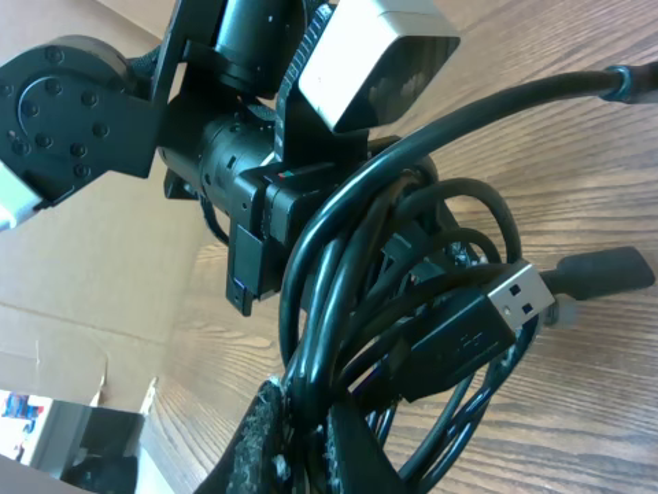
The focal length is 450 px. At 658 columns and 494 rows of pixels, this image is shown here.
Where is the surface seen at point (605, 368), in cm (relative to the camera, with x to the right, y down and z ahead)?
(16.3, 7.2, 26.4)

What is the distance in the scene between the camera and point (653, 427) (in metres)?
0.237

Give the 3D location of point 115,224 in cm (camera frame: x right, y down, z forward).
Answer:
(-43.7, -4.6, 89.9)

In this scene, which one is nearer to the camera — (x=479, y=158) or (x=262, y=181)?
(x=262, y=181)

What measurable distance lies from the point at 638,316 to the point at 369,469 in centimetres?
26.4

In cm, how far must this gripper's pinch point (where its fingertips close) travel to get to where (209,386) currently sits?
66.7

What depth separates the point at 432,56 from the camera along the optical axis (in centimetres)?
14.9

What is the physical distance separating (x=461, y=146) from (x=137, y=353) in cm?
78.2

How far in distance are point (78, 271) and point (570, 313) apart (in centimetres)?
85.2

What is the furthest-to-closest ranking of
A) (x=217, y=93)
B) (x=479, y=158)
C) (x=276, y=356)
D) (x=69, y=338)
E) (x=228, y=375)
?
(x=69, y=338)
(x=228, y=375)
(x=276, y=356)
(x=479, y=158)
(x=217, y=93)

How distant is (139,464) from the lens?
33.28 inches

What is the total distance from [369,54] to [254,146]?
3.13 inches

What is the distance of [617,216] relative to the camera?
289 millimetres

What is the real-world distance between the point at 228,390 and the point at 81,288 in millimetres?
411

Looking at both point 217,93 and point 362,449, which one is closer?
point 362,449

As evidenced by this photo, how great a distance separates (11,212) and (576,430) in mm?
324

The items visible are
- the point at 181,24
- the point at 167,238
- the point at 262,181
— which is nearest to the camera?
the point at 262,181

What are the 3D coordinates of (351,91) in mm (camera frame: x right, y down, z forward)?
(7, -49, 140)

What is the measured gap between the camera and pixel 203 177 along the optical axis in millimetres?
217

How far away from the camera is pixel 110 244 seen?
0.890 m

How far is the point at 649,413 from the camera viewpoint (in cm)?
24.0

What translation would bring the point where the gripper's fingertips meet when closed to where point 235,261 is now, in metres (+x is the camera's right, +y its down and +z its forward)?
(-0.036, -0.029, 0.084)

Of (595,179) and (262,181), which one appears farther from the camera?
(595,179)

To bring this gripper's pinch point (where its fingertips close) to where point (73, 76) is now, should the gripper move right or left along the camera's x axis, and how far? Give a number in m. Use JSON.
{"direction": "left", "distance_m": 0.102}

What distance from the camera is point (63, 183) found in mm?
196

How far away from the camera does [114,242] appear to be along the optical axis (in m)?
0.895

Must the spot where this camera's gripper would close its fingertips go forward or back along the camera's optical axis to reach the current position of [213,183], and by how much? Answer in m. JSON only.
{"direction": "forward", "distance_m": 0.116}
